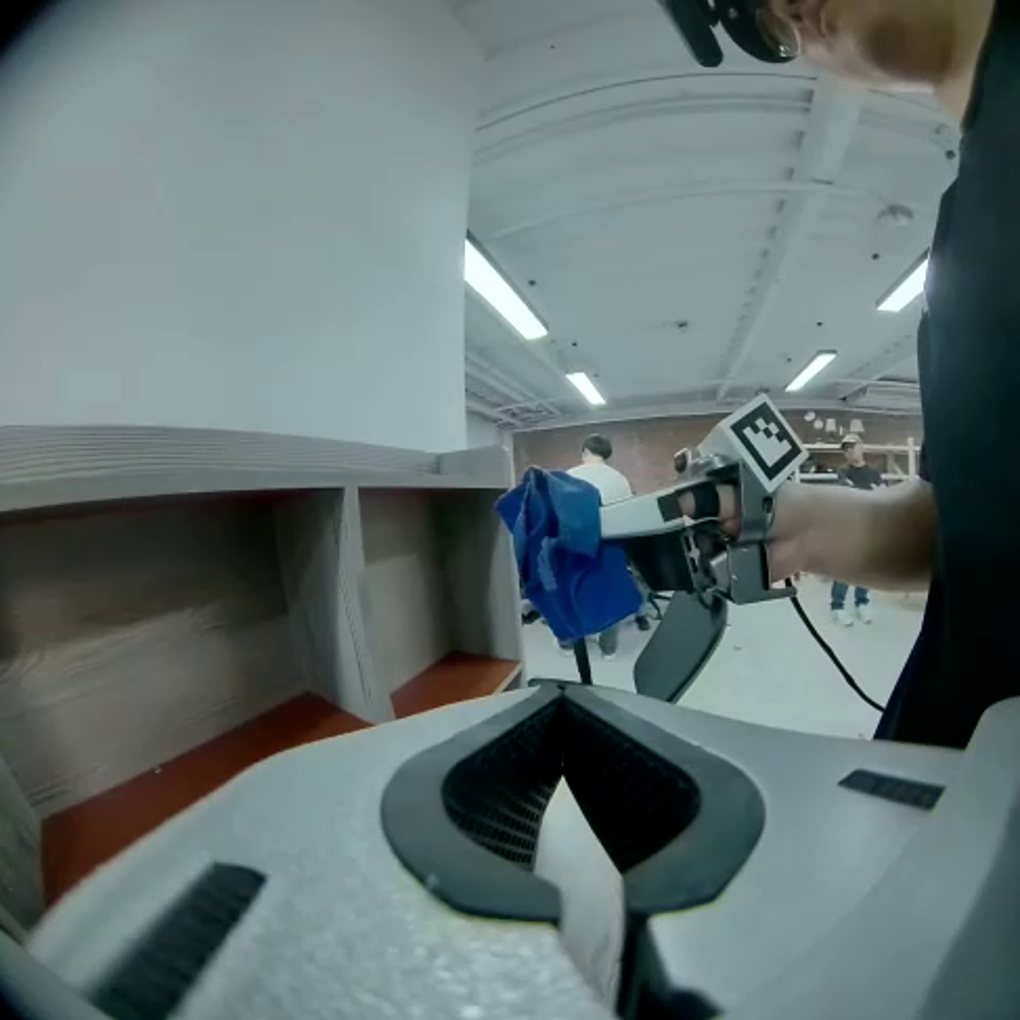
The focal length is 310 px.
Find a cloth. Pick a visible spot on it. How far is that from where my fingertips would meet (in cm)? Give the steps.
Where the fingertips would meet: pixel (578, 675), depth: about 11.0 cm
Cloth: pixel (564, 547), depth: about 19.8 cm
Ahead = object depth - fingertip depth = 19.8 - 11.0 = 8.8 cm
Right of the fingertips: about -0.3 cm
Down from the fingertips: about -4.2 cm
Straight-line distance = sqrt(ahead^2 + right^2 + down^2) = sqrt(8.8^2 + (-0.3)^2 + (-4.2)^2) = 9.8 cm
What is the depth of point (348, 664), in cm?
23.0
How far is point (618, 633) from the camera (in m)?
2.654
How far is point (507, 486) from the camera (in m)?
0.439
